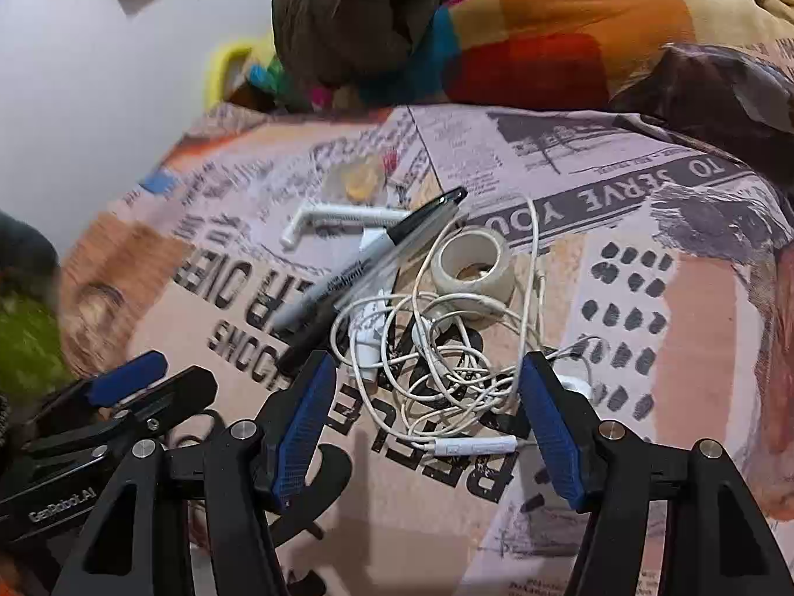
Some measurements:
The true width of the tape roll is 4 cm.
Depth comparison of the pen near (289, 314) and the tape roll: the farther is the pen.
